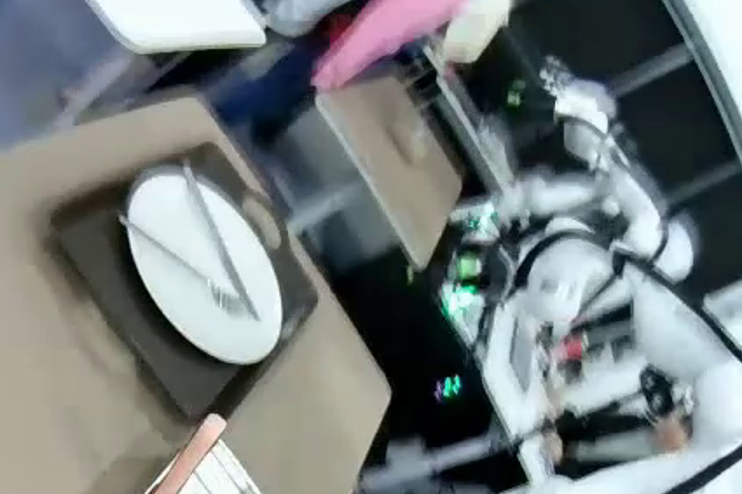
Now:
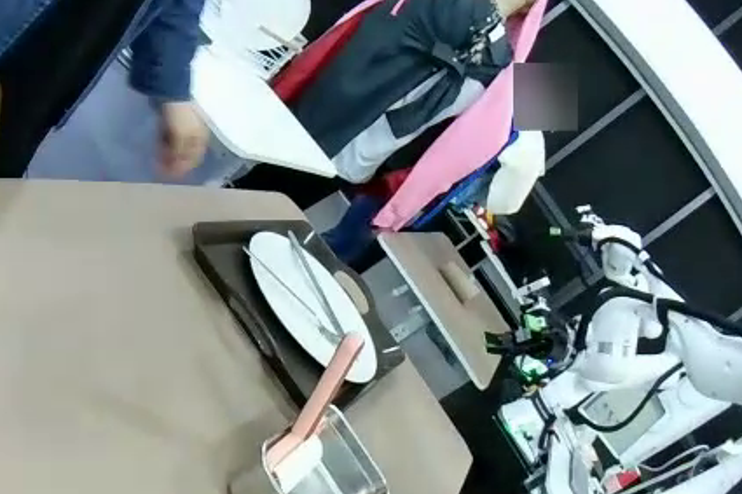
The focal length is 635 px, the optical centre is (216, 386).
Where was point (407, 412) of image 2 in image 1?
[316, 362]
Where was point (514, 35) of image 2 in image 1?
out of view
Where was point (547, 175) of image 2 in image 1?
[512, 18]
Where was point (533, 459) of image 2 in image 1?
[472, 340]
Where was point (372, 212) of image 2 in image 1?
[311, 71]
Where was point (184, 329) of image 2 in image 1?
[38, 360]
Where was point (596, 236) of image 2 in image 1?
[558, 109]
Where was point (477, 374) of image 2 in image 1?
[418, 248]
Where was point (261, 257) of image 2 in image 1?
[140, 221]
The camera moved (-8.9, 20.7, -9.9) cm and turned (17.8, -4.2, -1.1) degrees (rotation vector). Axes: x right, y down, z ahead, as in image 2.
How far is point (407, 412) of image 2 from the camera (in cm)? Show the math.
Same point in image 1: (316, 362)
Lens distortion: small
With the camera's turn undone = (316, 362) rotated by (-17.8, 4.2, 1.1) degrees = (368, 568)
Disparity in y = 568 - 412 = 156 px
Pixels from centre = 568 - 386 = 182 px
Depth = (focal length · move down - pixels from centre · move ahead) / disparity = (635 · 20.7 - 182 · (-9.9)) / 156 = (13144.5 - (-1801.8)) / 156 = 14946.3 / 156 = 95.8 cm
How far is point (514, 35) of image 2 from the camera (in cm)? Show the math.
Same point in image 1: out of view, so can't triangulate
Depth by eye ≈ 157.6 cm
